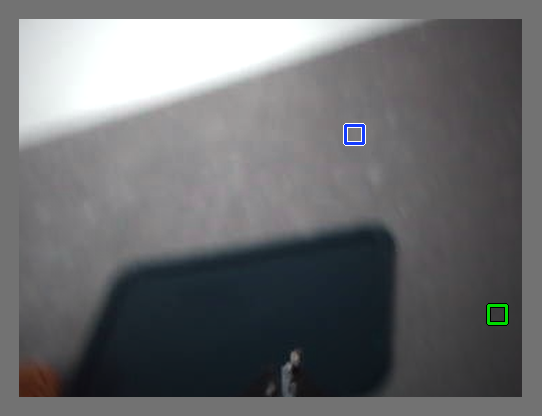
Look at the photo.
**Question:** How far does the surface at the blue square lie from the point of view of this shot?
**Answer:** ~61.8 cm

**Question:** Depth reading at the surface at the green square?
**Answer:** ~41.2 cm

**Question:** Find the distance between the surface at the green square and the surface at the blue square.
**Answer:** ~26.0 cm

